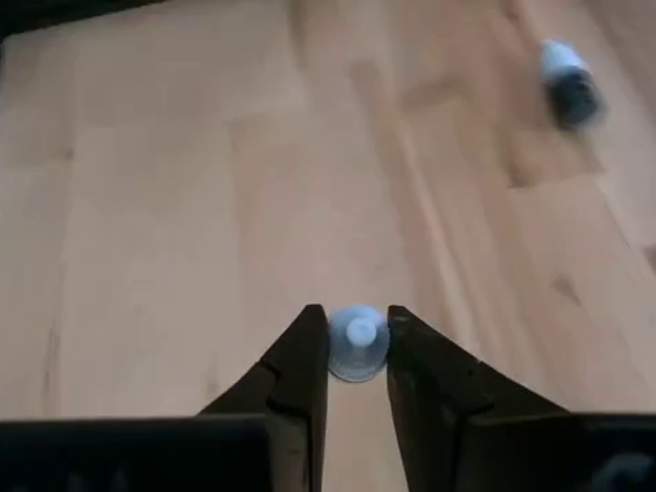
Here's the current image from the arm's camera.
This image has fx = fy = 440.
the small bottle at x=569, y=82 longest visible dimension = 1.8 inches
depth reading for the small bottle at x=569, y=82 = 8.2 inches
